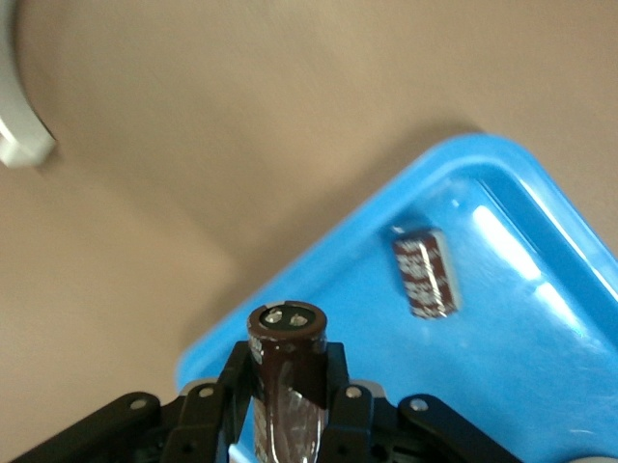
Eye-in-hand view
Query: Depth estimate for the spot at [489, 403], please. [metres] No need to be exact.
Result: 0.25
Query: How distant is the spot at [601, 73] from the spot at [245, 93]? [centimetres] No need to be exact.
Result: 19
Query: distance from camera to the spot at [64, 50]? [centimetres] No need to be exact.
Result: 24
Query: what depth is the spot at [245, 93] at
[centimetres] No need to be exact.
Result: 23
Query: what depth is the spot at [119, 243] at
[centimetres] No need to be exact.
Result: 27
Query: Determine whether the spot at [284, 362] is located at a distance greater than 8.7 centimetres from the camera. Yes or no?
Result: Yes
